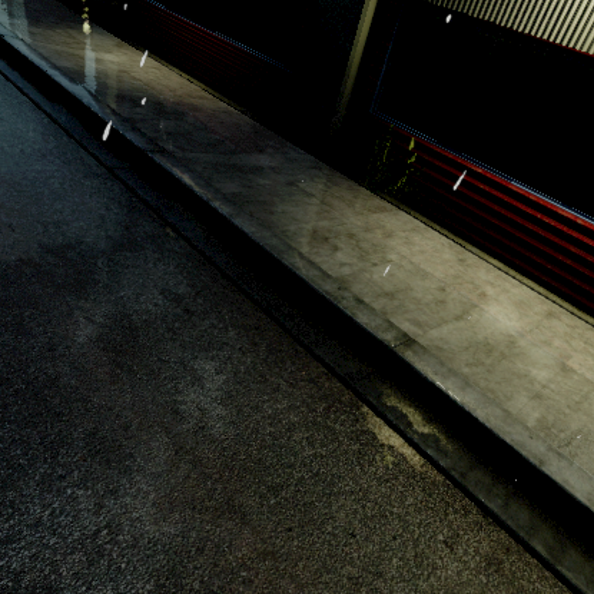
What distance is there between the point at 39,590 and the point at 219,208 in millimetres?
3772

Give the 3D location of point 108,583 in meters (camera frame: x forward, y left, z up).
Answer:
(2.12, 0.86, -1.32)

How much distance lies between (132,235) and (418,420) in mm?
3263

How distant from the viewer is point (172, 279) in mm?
4262

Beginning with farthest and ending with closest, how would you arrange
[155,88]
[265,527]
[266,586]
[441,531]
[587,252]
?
[155,88]
[587,252]
[441,531]
[265,527]
[266,586]

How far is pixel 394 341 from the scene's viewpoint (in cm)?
378

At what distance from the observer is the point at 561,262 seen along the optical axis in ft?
18.7

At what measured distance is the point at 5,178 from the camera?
16.6ft

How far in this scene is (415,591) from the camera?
236cm

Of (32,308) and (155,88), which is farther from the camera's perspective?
(155,88)

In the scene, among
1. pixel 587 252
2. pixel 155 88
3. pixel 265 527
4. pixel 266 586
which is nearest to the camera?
pixel 266 586

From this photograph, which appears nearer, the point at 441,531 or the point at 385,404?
the point at 441,531

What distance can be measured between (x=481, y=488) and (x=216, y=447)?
179 cm

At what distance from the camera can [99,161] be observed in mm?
5920

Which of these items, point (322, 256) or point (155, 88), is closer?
point (322, 256)

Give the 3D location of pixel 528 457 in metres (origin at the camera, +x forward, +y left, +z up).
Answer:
(3.01, -1.62, -1.12)

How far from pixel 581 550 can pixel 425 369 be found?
1.56 meters

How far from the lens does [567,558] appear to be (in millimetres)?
2642

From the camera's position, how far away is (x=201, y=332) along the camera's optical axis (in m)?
3.74

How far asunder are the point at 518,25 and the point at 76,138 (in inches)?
225

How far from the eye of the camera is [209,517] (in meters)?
2.48

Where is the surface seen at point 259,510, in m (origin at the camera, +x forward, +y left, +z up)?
(2.57, 0.20, -1.22)

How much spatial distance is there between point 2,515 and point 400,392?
2613 mm
